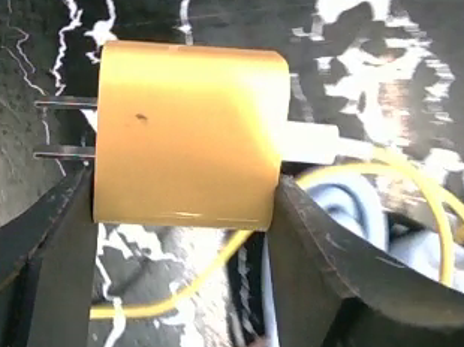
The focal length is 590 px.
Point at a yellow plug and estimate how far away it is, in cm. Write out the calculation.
Position in the image: (190, 133)
Edge pixels: (181, 224), (193, 46)
Span in pixels = √((193 - 181)² + (224 - 46)²) = 178 px
Real span ≈ 4.1 cm
Depth = focal length × real span / span in pixels = 590 × 4.1 / 178 = 13.6 cm
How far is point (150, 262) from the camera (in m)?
0.219
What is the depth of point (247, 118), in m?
0.129
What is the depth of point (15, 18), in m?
0.196
